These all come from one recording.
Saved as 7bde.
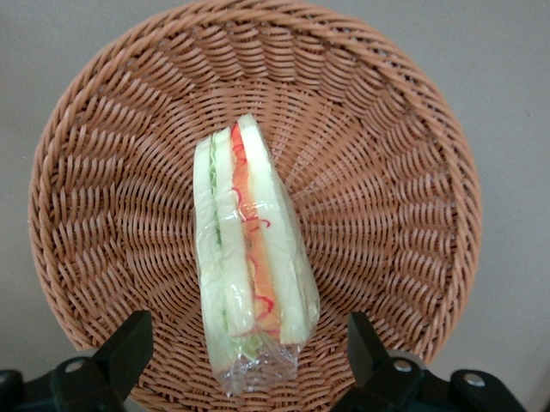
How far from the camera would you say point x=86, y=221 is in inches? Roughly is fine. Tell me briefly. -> Measured from the camera, point x=86, y=221 is 10 in away.
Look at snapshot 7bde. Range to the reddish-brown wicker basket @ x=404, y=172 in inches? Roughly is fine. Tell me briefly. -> The reddish-brown wicker basket @ x=404, y=172 sits 9 in from the camera.
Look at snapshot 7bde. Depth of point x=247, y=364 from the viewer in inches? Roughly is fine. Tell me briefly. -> The distance between the lens and point x=247, y=364 is 6 in.
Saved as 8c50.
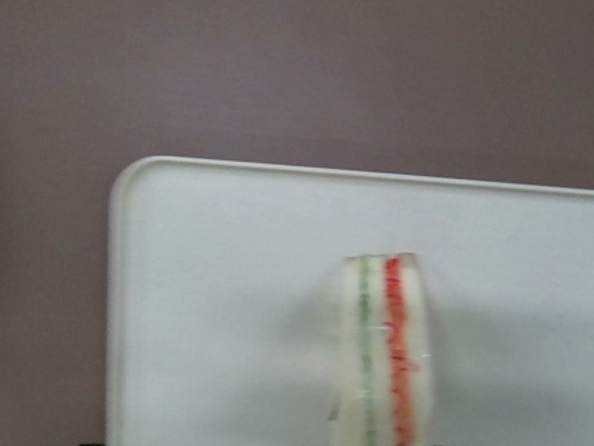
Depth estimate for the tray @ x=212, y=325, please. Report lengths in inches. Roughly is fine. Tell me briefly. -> Measured from the camera, the tray @ x=212, y=325 is 15 in away.
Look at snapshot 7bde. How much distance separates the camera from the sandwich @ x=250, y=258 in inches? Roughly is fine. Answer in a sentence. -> The camera sees the sandwich @ x=250, y=258 at a depth of 7 in.
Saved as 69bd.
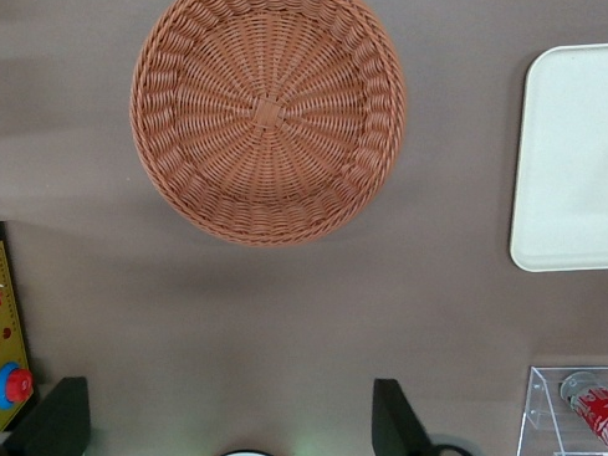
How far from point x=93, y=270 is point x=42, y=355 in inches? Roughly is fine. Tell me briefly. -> The distance from point x=42, y=355 to point x=93, y=270 is 6 in.
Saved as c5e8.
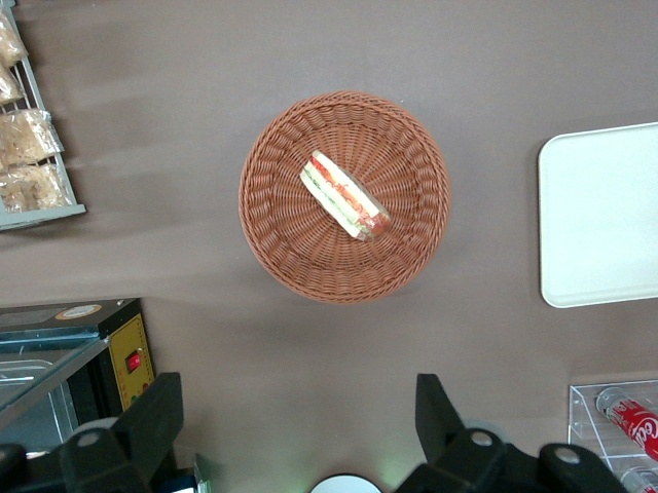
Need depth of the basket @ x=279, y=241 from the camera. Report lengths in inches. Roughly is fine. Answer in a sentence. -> As far as I can tell, the basket @ x=279, y=241 is 24 in from the camera.
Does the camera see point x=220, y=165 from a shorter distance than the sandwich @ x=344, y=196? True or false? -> false
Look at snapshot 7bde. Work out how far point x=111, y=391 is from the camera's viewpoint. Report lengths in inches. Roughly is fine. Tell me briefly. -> Point x=111, y=391 sits 3 in from the camera.
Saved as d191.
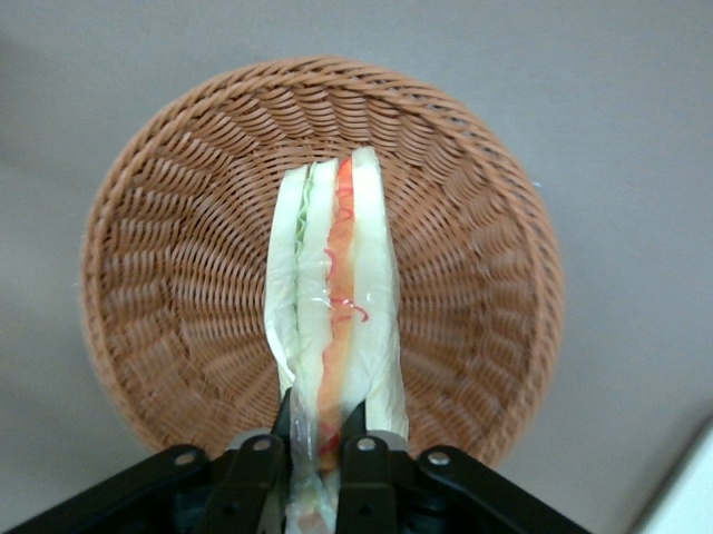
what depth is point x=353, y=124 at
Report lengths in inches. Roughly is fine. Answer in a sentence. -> In this image, the depth of point x=353, y=124 is roughly 10 in.
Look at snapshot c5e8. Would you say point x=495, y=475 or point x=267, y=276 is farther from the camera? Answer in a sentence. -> Out of point x=495, y=475 and point x=267, y=276, the one further from the camera is point x=267, y=276.
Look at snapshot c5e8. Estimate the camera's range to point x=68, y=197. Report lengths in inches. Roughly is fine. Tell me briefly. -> The picture puts point x=68, y=197 at a depth of 24 in.
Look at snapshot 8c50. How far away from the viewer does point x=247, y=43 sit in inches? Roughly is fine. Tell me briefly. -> Point x=247, y=43 lies at roughly 15 in from the camera.
